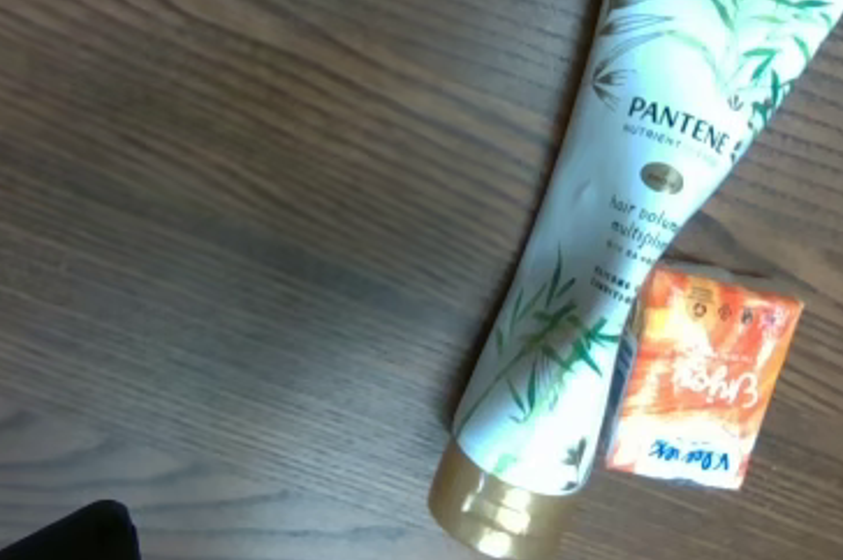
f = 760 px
Compared with the white Pantene tube at x=647, y=232, the jaws are further to the left in the image.
Best lateral move for the gripper to clear the orange sachet at x=707, y=378: left.
Along the image's vertical axis, the white Pantene tube at x=647, y=232 is displaced from the orange sachet at x=707, y=378 in this direction: up.
